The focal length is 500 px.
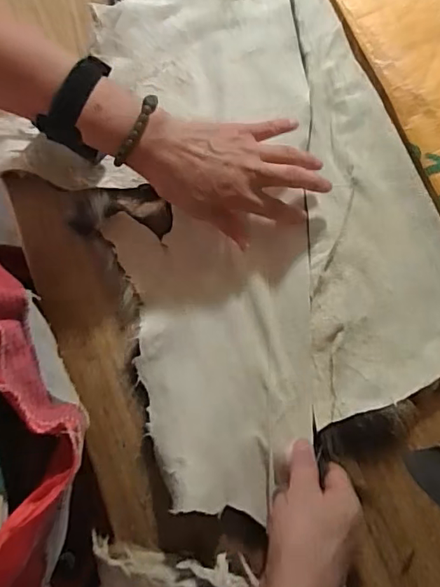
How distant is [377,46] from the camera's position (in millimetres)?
483

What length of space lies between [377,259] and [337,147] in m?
0.122

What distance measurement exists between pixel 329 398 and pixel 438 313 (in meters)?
0.130

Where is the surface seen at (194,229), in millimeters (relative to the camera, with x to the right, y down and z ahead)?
(-23, -67, 481)

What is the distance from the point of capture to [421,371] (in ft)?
1.520

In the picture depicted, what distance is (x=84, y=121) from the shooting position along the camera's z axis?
0.383 metres

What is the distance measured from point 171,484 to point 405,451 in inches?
8.10

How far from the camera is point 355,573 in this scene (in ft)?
1.519

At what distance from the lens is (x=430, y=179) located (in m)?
0.478

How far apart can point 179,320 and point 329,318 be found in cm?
13.8

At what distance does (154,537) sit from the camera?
46.7cm

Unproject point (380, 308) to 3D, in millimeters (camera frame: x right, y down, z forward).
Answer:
(152, 8, 472)

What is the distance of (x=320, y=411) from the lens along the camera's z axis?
462 mm

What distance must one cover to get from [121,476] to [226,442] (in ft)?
0.327

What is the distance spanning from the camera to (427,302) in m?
0.473

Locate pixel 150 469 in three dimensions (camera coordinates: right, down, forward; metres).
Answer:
(-0.057, 0.142, 0.476)

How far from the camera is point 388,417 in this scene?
1.492 ft

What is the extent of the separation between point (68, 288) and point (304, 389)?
234 millimetres
